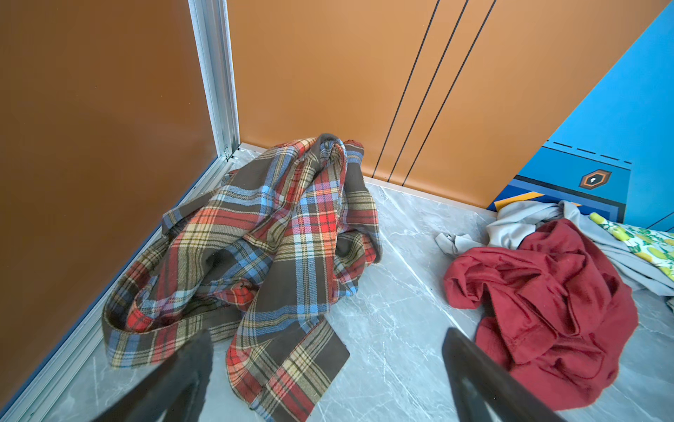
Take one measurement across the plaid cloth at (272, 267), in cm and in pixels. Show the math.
Actual span: about 24.6 cm
Opposite edges: (163, 229), (350, 294)
Apparent span = sqrt((350 - 163)^2 + (294 - 229)^2) = 198 px
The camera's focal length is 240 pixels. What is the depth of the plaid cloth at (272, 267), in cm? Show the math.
Distance from the camera = focal length * actual span / apparent span = 240 * 24.6 / 198 = 29.8 cm
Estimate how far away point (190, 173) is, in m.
0.455
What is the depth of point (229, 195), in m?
0.253
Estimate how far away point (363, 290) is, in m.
0.349
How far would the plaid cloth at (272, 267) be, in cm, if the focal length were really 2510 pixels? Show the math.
Distance from the camera = focal length * actual span / apparent span = 2510 * 24.6 / 198 = 311.8 cm
